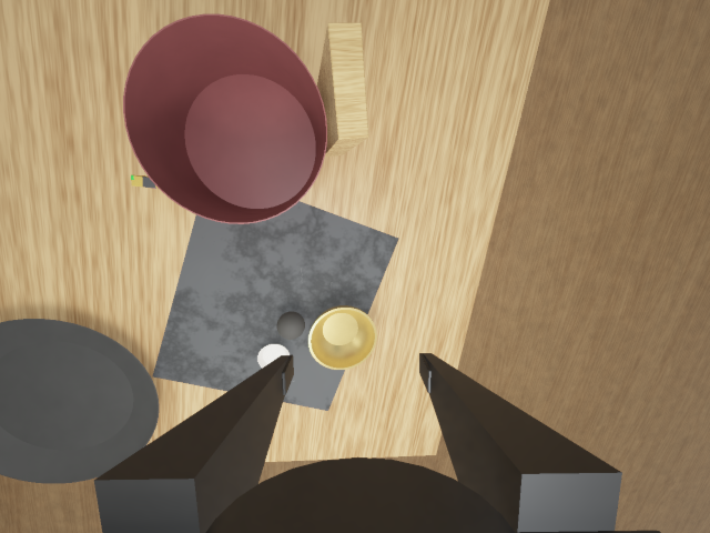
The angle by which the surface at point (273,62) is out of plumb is 2°.
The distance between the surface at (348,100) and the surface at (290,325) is 0.31 meters.
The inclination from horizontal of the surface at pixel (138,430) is 23°.
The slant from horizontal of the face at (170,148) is 88°.
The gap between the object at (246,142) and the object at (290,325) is 0.16 meters.
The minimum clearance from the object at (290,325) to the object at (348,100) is 0.23 meters.
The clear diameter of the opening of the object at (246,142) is 0.17 meters.
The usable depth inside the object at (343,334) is 0.03 meters.
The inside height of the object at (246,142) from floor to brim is 0.13 meters.
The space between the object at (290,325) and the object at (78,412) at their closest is 0.20 meters.
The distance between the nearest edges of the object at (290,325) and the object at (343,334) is 0.01 meters.
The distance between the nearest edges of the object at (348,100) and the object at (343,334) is 0.22 meters.
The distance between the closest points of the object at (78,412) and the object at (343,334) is 0.24 meters.
